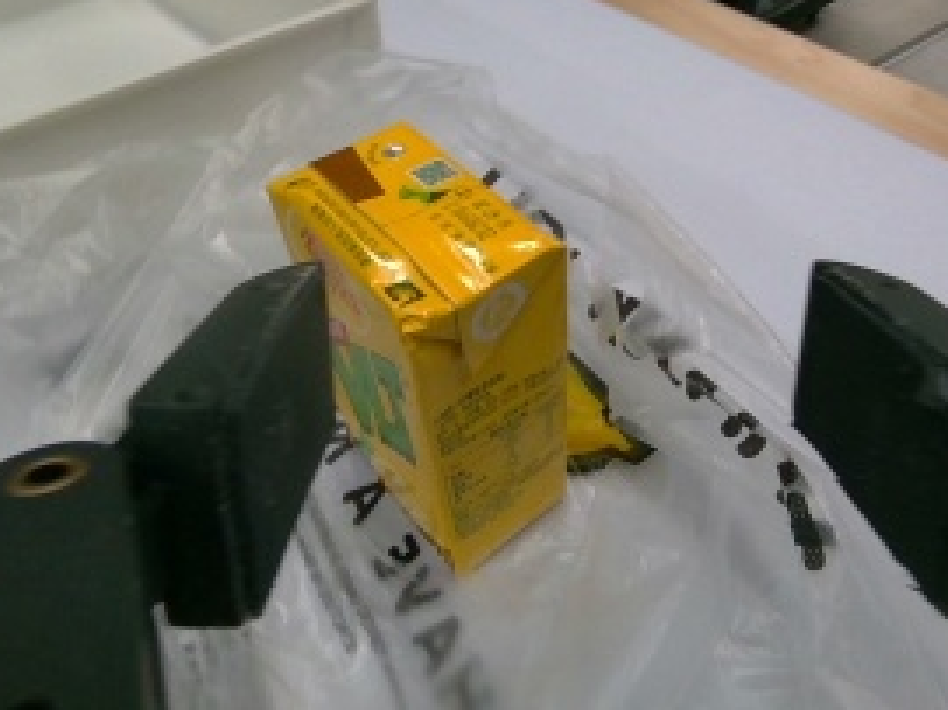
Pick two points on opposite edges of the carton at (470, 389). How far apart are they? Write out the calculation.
Real span ≈ 11.8 cm
Edge pixels: (388, 129), (516, 532)
Apparent span = sqrt((516 - 388)^2 + (532 - 129)^2) = 423 px
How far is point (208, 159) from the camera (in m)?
0.287
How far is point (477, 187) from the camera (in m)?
0.173
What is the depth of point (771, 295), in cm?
29.8
